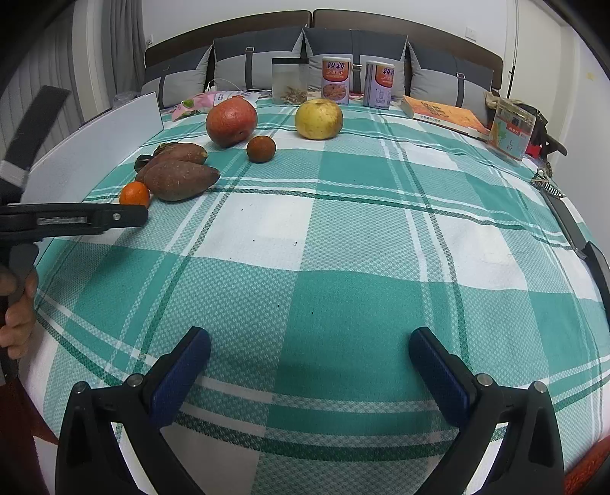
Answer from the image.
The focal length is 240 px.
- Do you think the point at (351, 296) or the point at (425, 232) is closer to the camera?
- Comparing the point at (351, 296) and the point at (425, 232), the smaller distance from the camera belongs to the point at (351, 296).
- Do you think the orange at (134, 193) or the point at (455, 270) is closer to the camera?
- Comparing the orange at (134, 193) and the point at (455, 270), the smaller distance from the camera belongs to the point at (455, 270).
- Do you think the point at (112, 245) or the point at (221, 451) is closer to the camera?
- Comparing the point at (112, 245) and the point at (221, 451), the smaller distance from the camera belongs to the point at (221, 451).
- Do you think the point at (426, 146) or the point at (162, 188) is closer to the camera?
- Comparing the point at (426, 146) and the point at (162, 188), the smaller distance from the camera belongs to the point at (162, 188).
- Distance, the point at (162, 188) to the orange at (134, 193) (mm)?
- distance from the point at (162, 188) to the orange at (134, 193) is roughly 31 millimeters
